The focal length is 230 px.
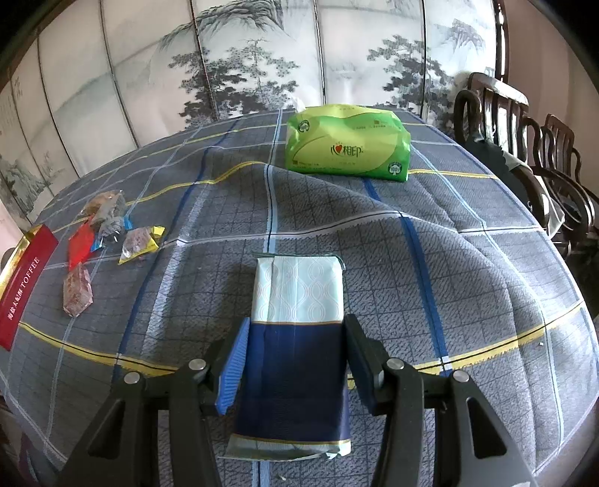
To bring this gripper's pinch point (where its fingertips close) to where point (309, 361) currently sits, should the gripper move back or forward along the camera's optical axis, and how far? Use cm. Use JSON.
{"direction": "back", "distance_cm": 3.0}

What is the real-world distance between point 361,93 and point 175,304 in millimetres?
1112

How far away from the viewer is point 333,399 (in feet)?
0.281

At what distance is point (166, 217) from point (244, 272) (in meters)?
0.132

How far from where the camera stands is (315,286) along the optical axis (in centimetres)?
12.5

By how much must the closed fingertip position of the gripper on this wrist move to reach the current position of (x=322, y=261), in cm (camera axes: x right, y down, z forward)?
(1.5, -3.5, 0.6)

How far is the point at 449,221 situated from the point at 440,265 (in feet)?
0.227

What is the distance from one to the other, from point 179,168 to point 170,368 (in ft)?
0.972

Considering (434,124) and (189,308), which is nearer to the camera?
(189,308)

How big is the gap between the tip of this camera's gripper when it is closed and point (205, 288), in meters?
0.068

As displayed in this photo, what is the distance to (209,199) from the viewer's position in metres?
0.228

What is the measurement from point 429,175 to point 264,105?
0.895 metres

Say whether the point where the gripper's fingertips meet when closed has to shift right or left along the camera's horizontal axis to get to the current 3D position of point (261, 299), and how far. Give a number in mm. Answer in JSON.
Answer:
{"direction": "left", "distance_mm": 19}

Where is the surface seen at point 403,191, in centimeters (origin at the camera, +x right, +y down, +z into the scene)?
(10.8, -6.6, 20.3)

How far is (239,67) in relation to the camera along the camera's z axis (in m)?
0.685

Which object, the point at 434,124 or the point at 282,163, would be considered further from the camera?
the point at 434,124

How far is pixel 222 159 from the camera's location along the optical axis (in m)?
0.264

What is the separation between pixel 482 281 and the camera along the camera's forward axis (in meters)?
0.119

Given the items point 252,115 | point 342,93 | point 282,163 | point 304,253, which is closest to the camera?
point 304,253

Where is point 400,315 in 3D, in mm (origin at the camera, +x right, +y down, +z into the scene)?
(62, 34, 124)

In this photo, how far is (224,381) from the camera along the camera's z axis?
0.073m

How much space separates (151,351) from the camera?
11.9 centimetres

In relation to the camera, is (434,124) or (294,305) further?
(434,124)

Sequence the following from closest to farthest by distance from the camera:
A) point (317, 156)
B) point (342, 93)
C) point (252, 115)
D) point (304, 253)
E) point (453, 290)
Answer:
point (453, 290) < point (304, 253) < point (317, 156) < point (252, 115) < point (342, 93)

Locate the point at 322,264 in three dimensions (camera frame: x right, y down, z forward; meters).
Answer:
(0.016, 0.003, 0.134)

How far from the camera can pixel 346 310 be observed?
131mm

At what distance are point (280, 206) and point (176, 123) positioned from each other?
1.035m
